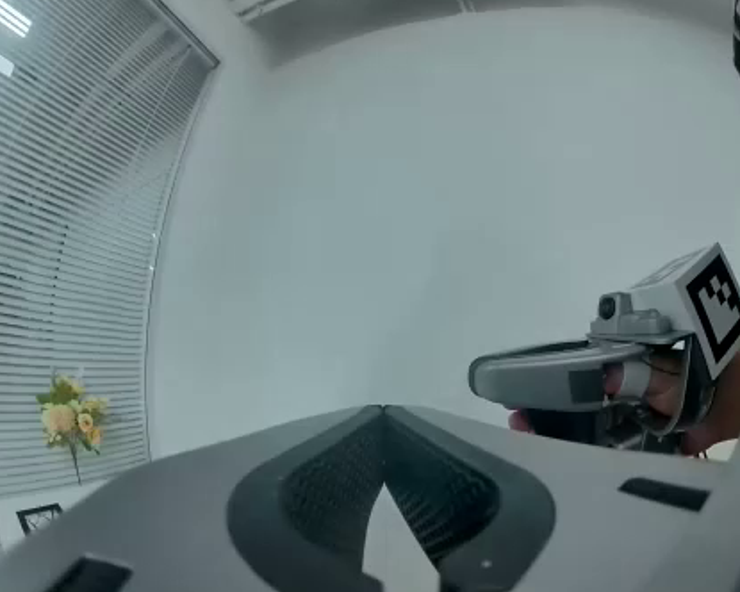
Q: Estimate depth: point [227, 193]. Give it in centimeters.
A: 108.2 cm
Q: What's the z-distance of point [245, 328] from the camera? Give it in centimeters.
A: 99.5 cm
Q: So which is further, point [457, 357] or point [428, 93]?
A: point [428, 93]
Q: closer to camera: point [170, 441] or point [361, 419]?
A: point [361, 419]
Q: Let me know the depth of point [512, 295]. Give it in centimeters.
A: 67.8 cm
